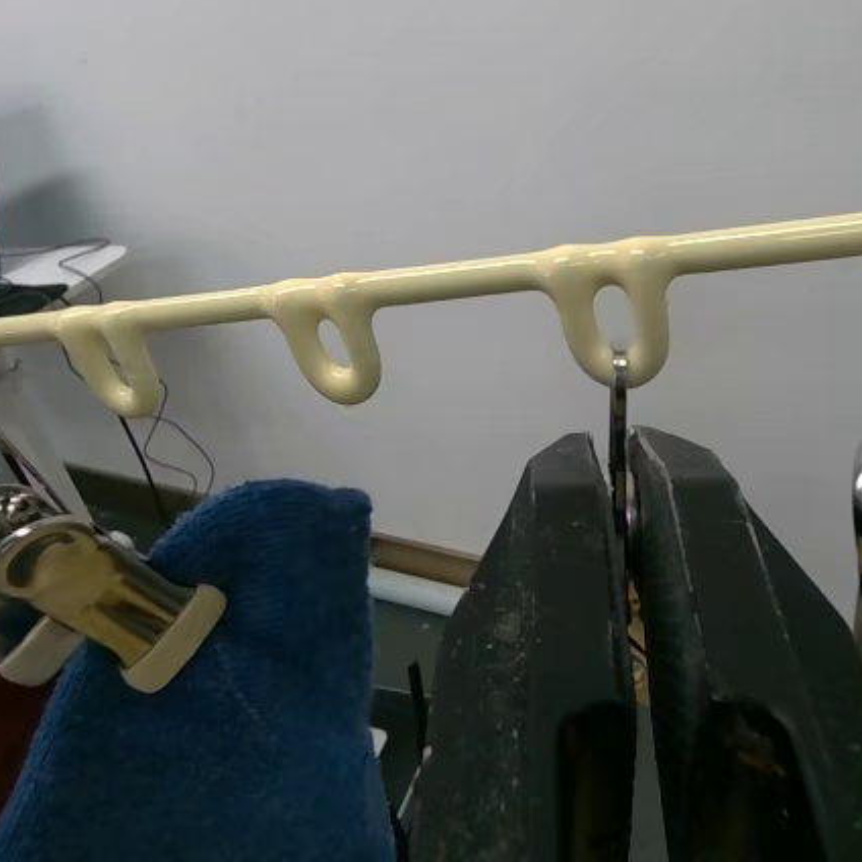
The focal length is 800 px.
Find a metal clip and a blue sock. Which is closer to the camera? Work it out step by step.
Metal clip: at (57, 566), depth ~ 12.8 cm
Blue sock: at (247, 761), depth ~ 15.3 cm
Comparison: 12.8 < 15.3
Closer to the camera: metal clip
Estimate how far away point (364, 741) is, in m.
0.178
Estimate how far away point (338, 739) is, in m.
0.167
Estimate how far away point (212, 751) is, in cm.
14.9
